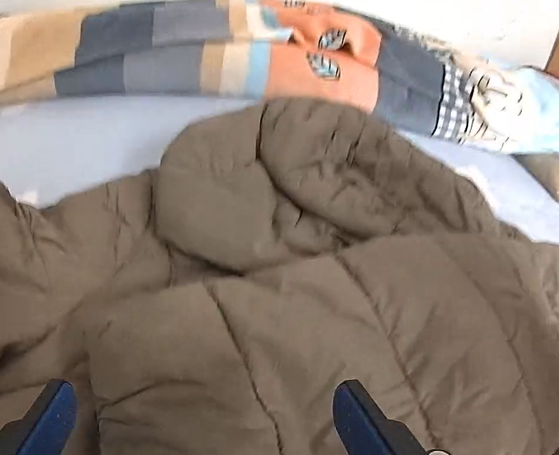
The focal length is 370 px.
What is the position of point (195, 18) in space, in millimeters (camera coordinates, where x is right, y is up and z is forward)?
(-106, 317, 473)

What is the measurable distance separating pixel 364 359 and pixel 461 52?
0.698 meters

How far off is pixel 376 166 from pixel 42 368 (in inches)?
11.16

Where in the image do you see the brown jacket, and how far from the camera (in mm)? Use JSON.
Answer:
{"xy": [266, 314], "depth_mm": 163}

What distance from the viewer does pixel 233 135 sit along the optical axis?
0.912 feet

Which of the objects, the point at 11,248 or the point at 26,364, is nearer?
the point at 26,364

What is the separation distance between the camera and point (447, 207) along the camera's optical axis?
0.971 feet

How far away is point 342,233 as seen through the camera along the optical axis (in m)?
0.240

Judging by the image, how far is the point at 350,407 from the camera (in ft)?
0.313

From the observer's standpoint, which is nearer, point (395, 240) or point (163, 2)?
point (395, 240)

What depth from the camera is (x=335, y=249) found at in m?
0.227

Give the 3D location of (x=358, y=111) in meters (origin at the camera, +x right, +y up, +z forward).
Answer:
(0.078, 0.111, 0.333)

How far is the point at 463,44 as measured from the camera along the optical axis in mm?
918

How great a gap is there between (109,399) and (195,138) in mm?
210

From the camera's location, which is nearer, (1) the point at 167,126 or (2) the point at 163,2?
(1) the point at 167,126

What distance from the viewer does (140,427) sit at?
107 mm

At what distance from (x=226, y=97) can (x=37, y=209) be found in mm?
352

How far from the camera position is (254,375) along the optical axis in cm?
13.6
